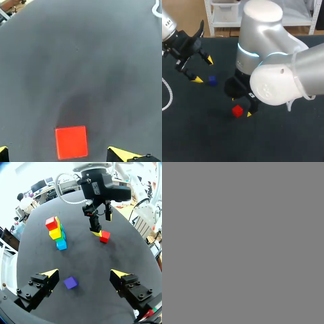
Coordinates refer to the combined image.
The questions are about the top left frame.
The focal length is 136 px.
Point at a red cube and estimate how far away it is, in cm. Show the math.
Location: (71, 142)
Edge pixels: (56, 144), (87, 141)
Size in pixels = √((87 − 56)² + (144 − 141)²) = 31 px
Real size ≈ 3.0 cm
Distance from the camera = focal length × real size / size in pixels = 136 × 3.0 / 31 = 13.2 cm
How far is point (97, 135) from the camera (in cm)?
15.8
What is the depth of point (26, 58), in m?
0.170
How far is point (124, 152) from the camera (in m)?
0.089
